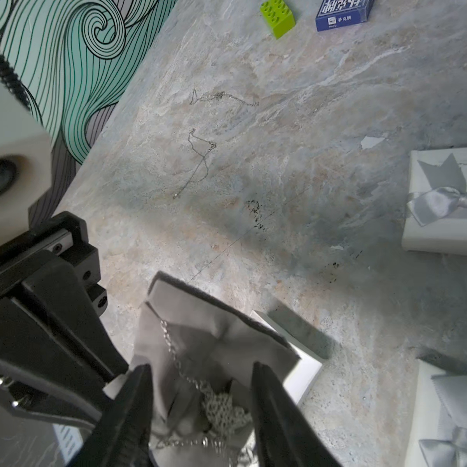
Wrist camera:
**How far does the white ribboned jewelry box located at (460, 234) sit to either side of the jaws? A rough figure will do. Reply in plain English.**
From here, 20 centimetres right.

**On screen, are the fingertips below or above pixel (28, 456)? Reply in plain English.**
The fingertips appear above pixel (28, 456) in the image.

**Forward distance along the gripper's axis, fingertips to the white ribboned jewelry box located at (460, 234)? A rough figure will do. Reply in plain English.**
That'd be 11 centimetres.

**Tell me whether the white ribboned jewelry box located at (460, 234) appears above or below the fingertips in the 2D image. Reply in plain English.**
In the 2D image, the white ribboned jewelry box located at (460, 234) is above the fingertips.

